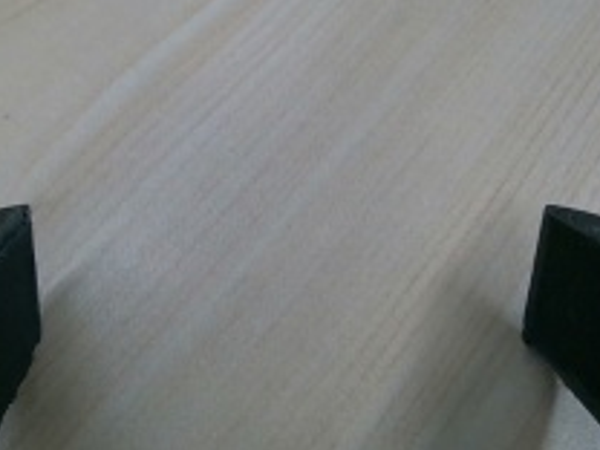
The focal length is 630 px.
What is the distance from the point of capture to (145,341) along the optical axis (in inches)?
3.95

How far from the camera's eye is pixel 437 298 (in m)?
0.110

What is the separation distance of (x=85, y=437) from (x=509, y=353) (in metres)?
0.069

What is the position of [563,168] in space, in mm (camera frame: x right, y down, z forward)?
(49, -11, 124)

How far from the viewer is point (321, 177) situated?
11.7 centimetres

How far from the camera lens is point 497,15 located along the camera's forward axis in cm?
14.0

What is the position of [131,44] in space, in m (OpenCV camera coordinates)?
(-0.035, -0.038, 0.126)

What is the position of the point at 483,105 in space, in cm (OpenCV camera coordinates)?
(3.6, -2.4, 12.9)

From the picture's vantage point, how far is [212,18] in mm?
131

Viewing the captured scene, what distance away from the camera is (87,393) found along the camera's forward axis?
0.314 feet

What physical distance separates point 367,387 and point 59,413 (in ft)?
0.159

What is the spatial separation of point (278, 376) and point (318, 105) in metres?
0.054

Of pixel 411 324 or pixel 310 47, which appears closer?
pixel 411 324

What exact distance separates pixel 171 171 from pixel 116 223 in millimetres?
14

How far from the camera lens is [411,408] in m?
0.101

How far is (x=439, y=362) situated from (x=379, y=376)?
0.010 meters

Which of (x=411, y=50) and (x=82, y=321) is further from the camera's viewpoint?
(x=411, y=50)

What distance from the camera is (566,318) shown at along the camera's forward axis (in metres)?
0.088

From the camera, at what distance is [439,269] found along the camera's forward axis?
0.112 m

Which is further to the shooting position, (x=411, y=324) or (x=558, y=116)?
(x=558, y=116)

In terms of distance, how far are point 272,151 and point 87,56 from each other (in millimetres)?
44
